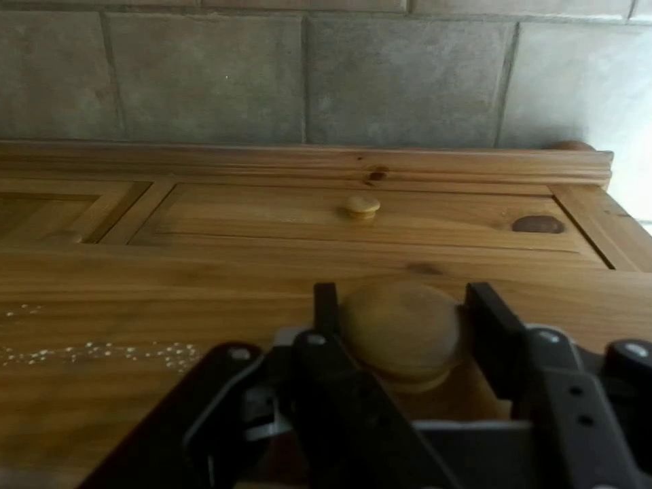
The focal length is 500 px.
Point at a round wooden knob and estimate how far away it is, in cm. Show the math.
Position in the image: (401, 328)
Endpoints: (395, 282), (406, 391)
Span in the image = sqrt((406 - 395)**2 + (391 - 282)**2) = 110 px
Actual span ~ 3.7 cm
Distance = focal length * actual span / span in the image = 500 * 3.7 / 110 = 16.8 cm
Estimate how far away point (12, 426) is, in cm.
15.6
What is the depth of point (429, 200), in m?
0.660
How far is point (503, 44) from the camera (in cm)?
73.3
